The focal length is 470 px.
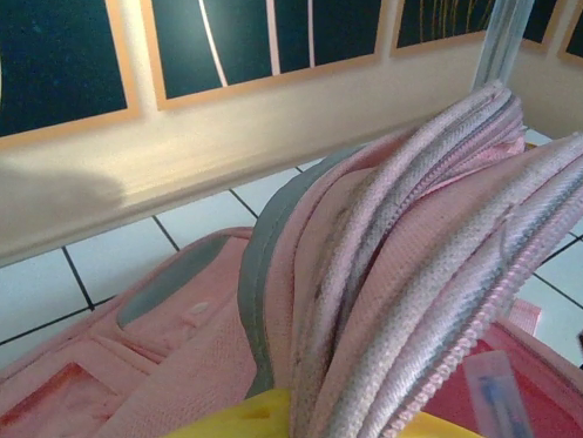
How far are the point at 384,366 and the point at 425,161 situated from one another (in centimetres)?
3.6

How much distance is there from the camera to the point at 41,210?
1.626 ft

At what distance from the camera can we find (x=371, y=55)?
2.157 ft

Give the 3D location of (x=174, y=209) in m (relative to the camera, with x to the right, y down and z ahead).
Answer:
(-0.137, -0.010, 0.548)

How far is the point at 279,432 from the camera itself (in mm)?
71

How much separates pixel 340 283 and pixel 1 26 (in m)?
0.45

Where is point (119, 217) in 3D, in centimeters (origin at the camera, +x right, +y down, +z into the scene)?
(-19.7, -0.1, 53.7)

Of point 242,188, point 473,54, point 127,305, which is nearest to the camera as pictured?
point 127,305

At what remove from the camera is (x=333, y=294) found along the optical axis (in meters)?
0.07

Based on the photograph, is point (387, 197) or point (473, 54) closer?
point (387, 197)

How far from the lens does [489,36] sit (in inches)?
30.73

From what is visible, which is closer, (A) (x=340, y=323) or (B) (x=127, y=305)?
(A) (x=340, y=323)

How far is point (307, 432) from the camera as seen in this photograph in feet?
0.21

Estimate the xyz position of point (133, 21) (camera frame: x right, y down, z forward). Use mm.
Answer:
(-152, -190, 461)

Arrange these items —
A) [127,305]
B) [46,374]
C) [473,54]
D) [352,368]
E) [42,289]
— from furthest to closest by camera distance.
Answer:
[473,54] → [42,289] → [127,305] → [46,374] → [352,368]

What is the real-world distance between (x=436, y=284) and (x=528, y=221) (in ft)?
0.06

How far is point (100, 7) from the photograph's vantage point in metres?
0.44

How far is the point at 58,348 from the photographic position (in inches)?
14.58

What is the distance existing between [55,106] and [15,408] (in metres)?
0.28

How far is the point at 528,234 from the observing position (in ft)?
0.22

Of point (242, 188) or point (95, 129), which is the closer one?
point (95, 129)

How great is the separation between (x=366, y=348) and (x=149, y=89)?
0.49 metres

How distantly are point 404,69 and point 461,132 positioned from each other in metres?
0.68
